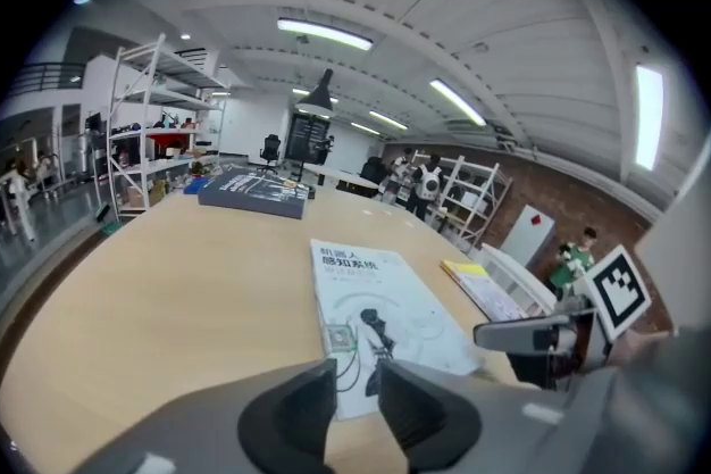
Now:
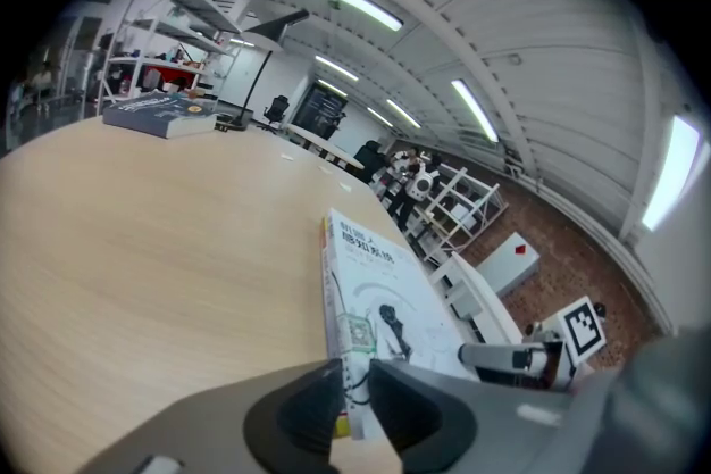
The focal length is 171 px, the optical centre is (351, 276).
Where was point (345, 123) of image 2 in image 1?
[335, 143]
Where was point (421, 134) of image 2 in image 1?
[409, 134]
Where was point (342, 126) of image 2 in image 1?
[333, 147]
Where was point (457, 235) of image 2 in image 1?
[473, 222]
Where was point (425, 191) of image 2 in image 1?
[435, 190]
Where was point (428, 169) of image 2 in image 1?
[430, 168]
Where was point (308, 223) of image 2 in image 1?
[436, 268]
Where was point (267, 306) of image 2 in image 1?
[469, 315]
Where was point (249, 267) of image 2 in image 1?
[452, 301]
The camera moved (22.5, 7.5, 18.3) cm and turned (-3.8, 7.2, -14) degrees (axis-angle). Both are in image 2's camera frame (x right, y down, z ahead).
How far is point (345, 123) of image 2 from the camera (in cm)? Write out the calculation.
Same point in image 1: (335, 143)
Lens distortion: too large to triangulate
Depth ≈ 476.7 cm
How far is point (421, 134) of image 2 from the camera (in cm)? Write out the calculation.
Same point in image 1: (409, 134)
Lens distortion: too large to triangulate
Depth ≈ 457.2 cm
